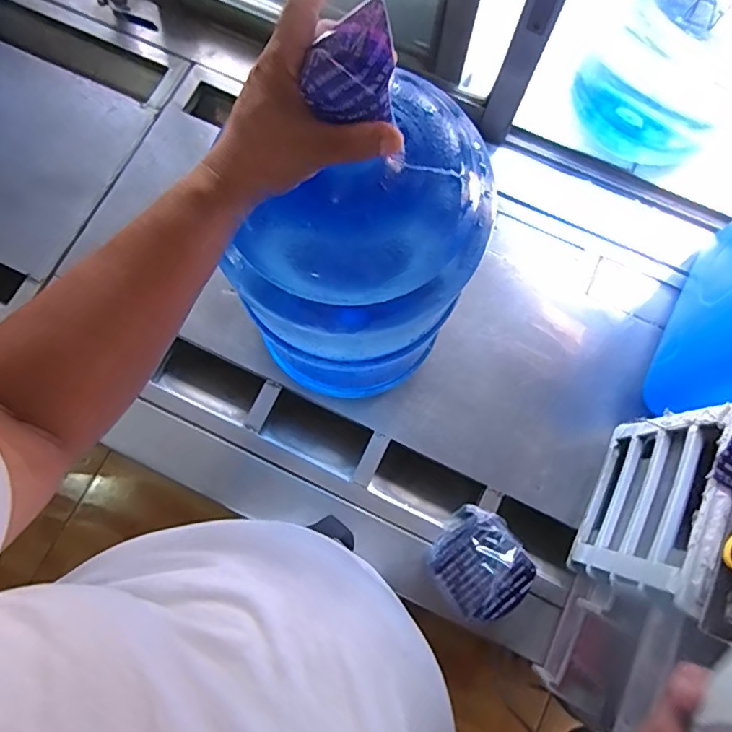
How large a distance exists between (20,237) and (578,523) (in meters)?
0.954

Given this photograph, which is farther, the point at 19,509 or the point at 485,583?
the point at 485,583

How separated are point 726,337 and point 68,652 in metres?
0.651

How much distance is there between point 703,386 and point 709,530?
0.185 metres

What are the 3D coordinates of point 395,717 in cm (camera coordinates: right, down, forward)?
(1.8, 21.4, 33.1)

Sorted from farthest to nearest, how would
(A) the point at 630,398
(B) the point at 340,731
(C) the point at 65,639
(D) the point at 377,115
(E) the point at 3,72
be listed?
(E) the point at 3,72
(A) the point at 630,398
(D) the point at 377,115
(B) the point at 340,731
(C) the point at 65,639

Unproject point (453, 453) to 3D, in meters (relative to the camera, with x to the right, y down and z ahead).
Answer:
(0.125, 0.125, 0.774)

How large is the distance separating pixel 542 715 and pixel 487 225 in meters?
1.245

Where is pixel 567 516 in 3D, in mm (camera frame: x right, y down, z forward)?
(285, 213, 767)

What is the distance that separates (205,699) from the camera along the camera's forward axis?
244 mm

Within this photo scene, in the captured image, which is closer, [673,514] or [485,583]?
[673,514]

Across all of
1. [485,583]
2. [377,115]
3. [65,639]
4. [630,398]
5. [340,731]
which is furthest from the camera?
[630,398]

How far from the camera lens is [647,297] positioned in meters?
0.849

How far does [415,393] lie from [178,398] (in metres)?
0.346

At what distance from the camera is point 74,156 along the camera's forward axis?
874 mm

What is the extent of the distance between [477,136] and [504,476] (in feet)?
1.546

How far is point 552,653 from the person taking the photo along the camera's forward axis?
70.8 centimetres

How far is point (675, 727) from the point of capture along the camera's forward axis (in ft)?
1.018

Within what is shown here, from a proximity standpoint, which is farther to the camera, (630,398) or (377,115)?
(630,398)

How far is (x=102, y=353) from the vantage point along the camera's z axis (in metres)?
0.341

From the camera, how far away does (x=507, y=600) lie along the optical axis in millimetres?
689

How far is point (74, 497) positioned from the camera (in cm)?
134.1

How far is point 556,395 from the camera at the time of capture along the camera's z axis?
0.794m
